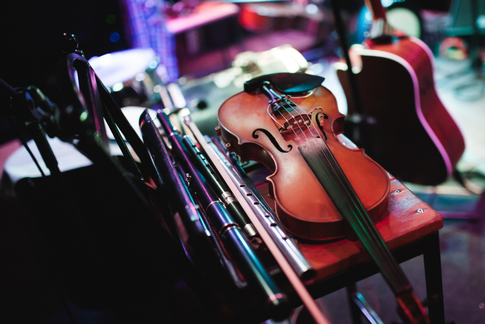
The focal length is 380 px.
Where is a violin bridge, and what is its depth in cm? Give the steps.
Location: (296, 123)
Endpoints: (279, 130), (311, 116)
Apparent span = √((311 − 279)² + (130 − 116)²) = 35 px
True span ≈ 4.8 cm
Distance from the camera = focal length × true span / apparent span = 380 × 4.8 / 35 = 52.1 cm
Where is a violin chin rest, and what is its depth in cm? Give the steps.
Location: (285, 82)
Endpoints: (244, 83), (322, 81)
Apparent span = √((322 − 244)² + (83 − 81)²) = 78 px
True span ≈ 12.4 cm
Distance from the camera = focal length × true span / apparent span = 380 × 12.4 / 78 = 60.4 cm
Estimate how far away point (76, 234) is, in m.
0.725
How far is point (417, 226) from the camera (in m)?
0.436
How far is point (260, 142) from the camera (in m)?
0.523
